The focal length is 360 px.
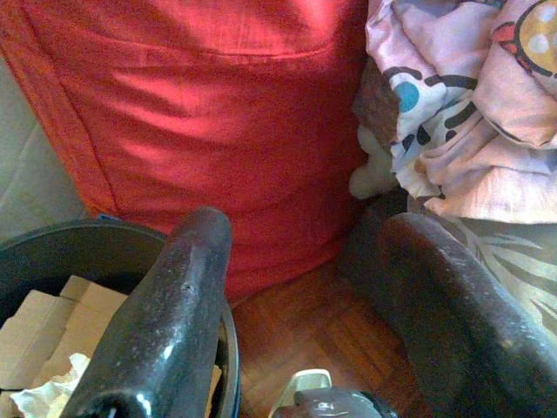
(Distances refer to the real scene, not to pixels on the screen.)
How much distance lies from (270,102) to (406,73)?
130mm

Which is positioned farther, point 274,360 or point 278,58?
point 274,360

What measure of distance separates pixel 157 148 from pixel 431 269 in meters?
0.293

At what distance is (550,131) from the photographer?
0.254 metres

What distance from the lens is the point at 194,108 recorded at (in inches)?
11.95

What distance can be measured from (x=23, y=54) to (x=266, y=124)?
21.3cm

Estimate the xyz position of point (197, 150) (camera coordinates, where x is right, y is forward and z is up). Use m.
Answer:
(-0.078, 0.345, 0.057)

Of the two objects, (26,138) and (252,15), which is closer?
(252,15)

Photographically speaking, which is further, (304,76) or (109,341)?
(304,76)

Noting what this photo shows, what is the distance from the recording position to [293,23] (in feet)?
0.904

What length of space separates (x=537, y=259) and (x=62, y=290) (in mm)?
516

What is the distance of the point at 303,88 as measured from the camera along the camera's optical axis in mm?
364

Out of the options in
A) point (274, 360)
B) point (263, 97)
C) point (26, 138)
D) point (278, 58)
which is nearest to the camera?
point (278, 58)

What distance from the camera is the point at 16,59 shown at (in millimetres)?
237

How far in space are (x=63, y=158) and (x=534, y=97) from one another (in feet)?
1.329

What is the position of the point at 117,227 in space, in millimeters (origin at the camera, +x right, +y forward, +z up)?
(-175, 385, -22)

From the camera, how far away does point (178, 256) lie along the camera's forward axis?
70 mm

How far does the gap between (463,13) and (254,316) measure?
0.533m

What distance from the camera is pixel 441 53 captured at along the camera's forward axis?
31.1 cm

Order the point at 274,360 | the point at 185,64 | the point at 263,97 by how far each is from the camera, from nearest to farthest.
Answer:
the point at 185,64 < the point at 263,97 < the point at 274,360

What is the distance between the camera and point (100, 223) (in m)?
0.380

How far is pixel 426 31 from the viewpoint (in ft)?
1.040

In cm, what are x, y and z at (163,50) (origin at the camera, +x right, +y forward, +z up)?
(-7.9, 24.3, 10.9)
